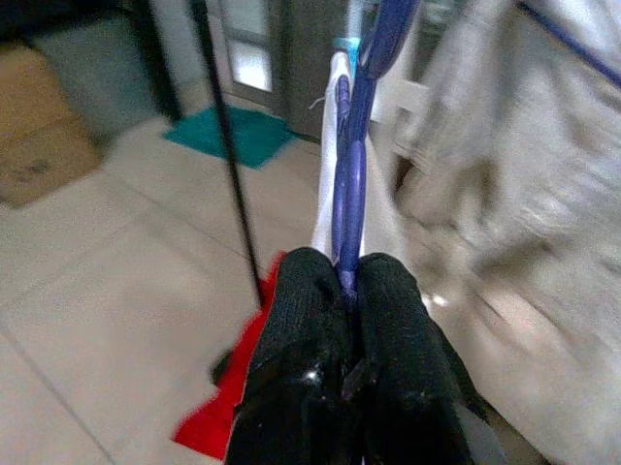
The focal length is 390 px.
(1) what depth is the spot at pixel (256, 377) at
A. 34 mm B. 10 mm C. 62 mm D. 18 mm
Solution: C. 62 mm
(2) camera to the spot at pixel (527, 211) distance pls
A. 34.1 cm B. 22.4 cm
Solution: A. 34.1 cm
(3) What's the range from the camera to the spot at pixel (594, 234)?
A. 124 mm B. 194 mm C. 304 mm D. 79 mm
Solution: C. 304 mm
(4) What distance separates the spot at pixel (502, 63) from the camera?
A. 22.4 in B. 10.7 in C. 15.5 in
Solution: C. 15.5 in
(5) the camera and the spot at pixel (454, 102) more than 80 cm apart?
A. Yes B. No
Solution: B. No
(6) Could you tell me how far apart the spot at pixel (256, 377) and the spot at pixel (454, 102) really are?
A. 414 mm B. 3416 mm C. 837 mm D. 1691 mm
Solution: A. 414 mm
